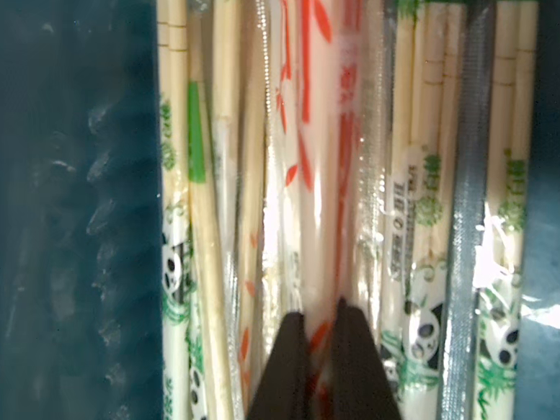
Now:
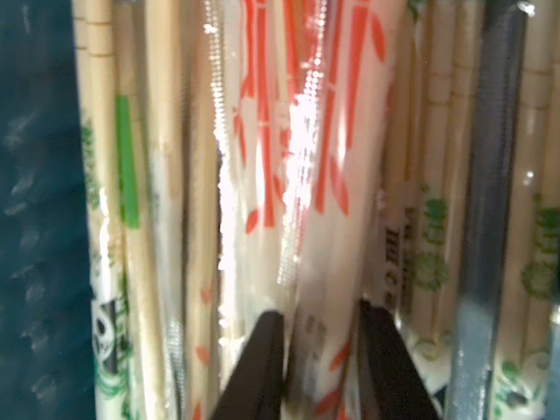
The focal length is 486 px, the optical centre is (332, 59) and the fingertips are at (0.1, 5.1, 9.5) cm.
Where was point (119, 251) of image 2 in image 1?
[186, 204]
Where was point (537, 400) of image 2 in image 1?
[512, 314]
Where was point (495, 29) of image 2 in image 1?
[474, 26]
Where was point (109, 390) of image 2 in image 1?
[177, 317]
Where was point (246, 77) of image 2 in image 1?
[285, 64]
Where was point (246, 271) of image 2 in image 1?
[286, 218]
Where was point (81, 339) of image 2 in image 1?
[144, 289]
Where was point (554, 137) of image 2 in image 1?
[519, 106]
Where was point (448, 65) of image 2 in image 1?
[440, 54]
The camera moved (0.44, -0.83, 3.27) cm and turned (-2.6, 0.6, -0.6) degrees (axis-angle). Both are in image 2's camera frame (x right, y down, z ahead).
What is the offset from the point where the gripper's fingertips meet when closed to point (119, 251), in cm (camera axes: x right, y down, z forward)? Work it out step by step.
In image 1: (186, 204)
Lens distortion: small
Corrected for the turn = (186, 204) rotated by (2.6, -0.6, 0.6) degrees = (181, 179)
Parallax in y = 179 - 251 = -72 px
Pixels from centre = 179 - 59 = 120 px
Depth = (focal length × move down - pixels from centre × move ahead) / parallax = (486 × (-0.83) - 120 × 3.27) / (-72) = (-403.38 - 392.4) / (-72) = -795.78 / (-72) = 11.1 cm
Right of the camera ≈ -4.8 cm
Down from the camera ≈ 4.0 cm
From the fingertips = (right, down, depth) - fingertips = (-4.8, 4.0, 11.1) - (0.1, 5.1, 9.5) = (-4.9, -1.1, 1.6) cm
Between the fingers? no
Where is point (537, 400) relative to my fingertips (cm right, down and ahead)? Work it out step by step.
In image 1: (512, 314)
Lens distortion: small
Corrected for the turn = (512, 314) rotated by (2.6, -0.6, 0.6) degrees = (500, 287)
Parallax in y = 287 - 400 = -113 px
Pixels from centre = 287 - 59 = 228 px
Depth = (focal length × move down - pixels from centre × move ahead) / parallax = (486 × (-0.83) - 228 × 3.27) / (-113) = (-403.38 - 745.56) / (-113) = -1148.94 / (-113) = 10.2 cm
Right of the camera ≈ 4.3 cm
Down from the camera ≈ 6.7 cm
From the fingertips = (right, down, depth) - fingertips = (4.3, 6.7, 10.2) - (0.1, 5.1, 9.5) = (4.2, 1.6, 0.7) cm
Between the fingers? maybe
